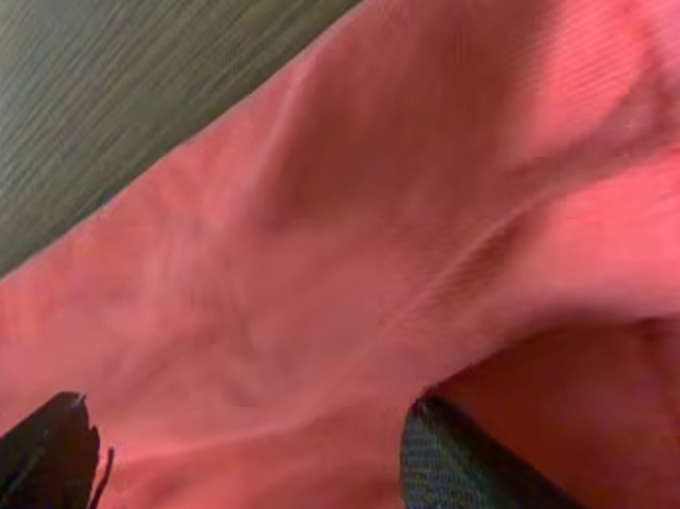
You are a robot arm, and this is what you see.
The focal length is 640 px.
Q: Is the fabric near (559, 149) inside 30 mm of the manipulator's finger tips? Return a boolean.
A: false
